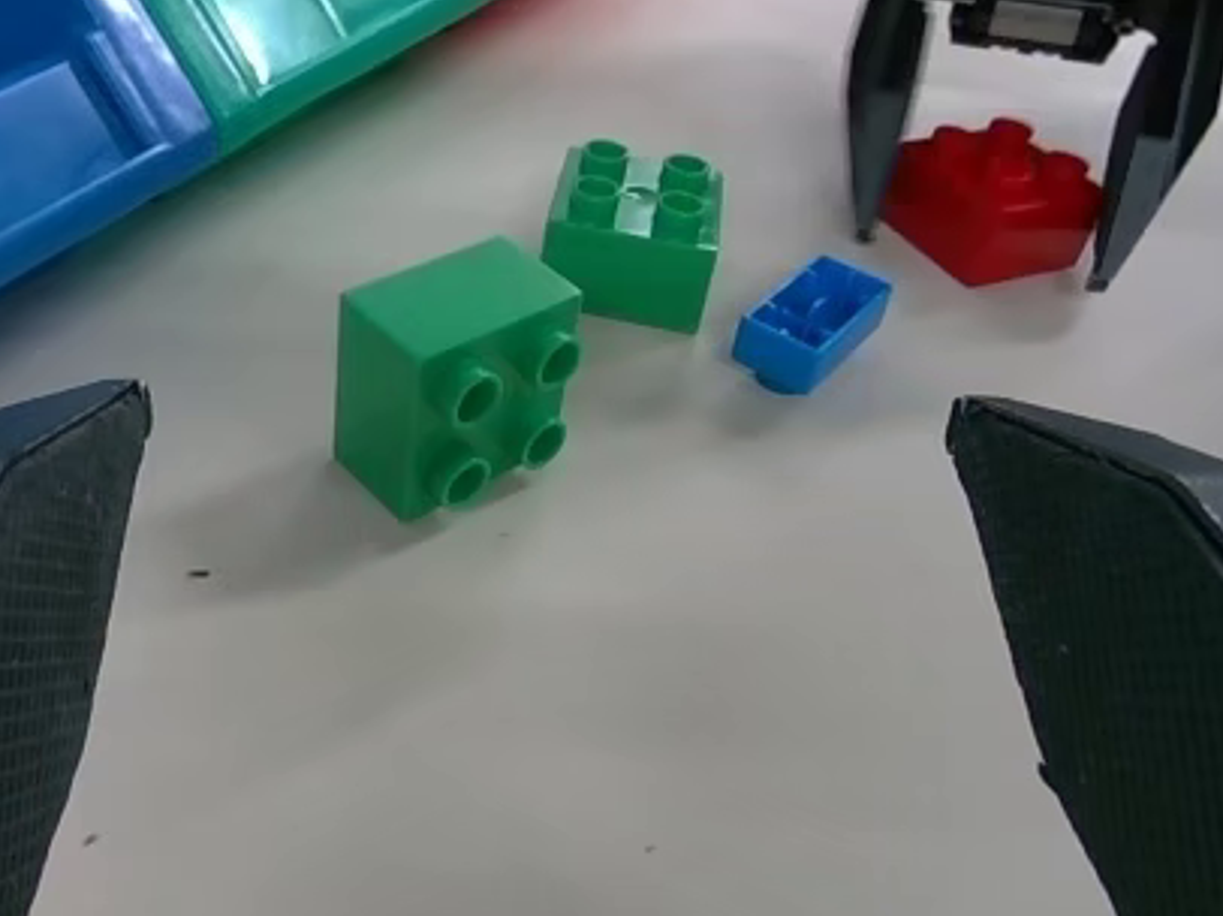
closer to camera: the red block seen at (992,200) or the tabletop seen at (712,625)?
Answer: The tabletop
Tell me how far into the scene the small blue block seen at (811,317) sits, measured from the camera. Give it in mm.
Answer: 214 mm
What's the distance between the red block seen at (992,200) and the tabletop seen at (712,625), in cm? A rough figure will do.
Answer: 12 cm
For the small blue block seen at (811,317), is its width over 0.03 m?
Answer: No
